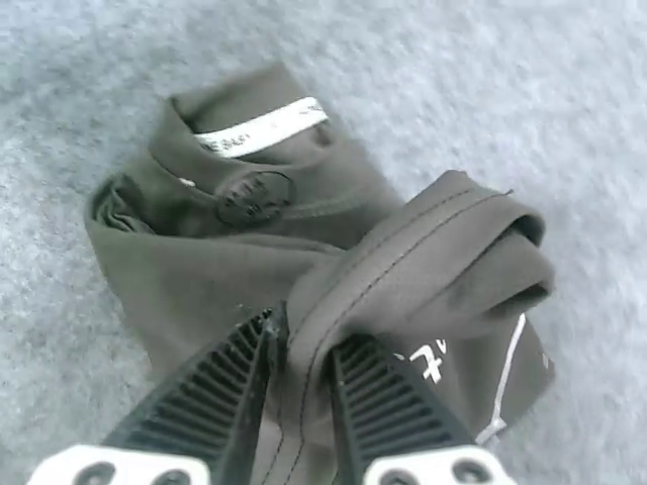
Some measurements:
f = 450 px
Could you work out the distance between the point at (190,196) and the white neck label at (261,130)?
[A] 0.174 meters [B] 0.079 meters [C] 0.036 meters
C
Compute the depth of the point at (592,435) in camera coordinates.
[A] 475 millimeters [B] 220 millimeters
B
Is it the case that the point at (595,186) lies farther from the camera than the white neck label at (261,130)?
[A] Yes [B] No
A
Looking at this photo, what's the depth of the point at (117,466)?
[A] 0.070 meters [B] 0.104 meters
A
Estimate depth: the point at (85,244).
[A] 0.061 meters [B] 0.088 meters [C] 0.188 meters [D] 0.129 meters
C
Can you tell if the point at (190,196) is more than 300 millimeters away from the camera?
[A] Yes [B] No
B
